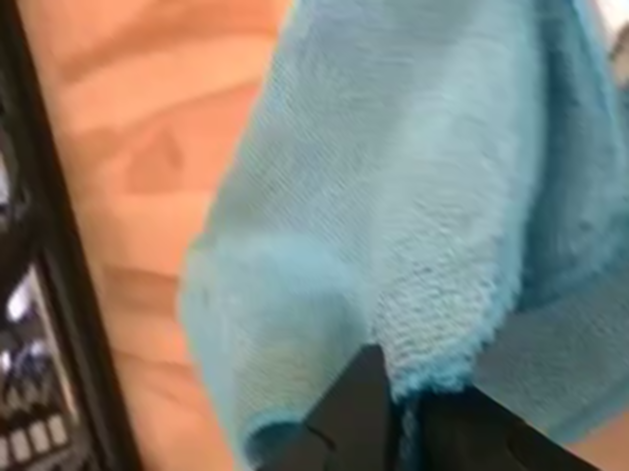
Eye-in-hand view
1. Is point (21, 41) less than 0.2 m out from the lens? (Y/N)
N
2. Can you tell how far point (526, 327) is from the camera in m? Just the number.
0.152
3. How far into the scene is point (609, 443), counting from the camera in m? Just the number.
0.151
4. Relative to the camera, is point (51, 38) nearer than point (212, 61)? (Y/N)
N
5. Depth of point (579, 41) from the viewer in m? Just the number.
0.119
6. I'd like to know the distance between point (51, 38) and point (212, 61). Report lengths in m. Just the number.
0.193
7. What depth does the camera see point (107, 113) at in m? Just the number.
0.356
